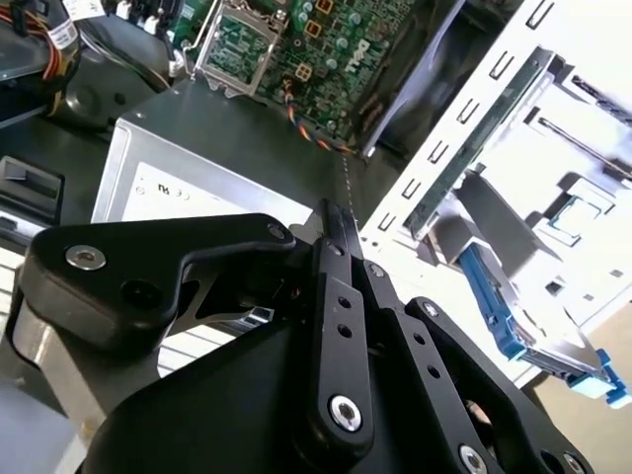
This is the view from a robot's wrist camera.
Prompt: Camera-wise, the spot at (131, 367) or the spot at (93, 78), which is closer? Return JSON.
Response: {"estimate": "spot at (131, 367)"}

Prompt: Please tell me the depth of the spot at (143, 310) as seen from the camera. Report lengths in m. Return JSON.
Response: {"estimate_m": 0.067}

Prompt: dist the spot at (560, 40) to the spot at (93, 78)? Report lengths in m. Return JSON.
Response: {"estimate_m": 0.386}

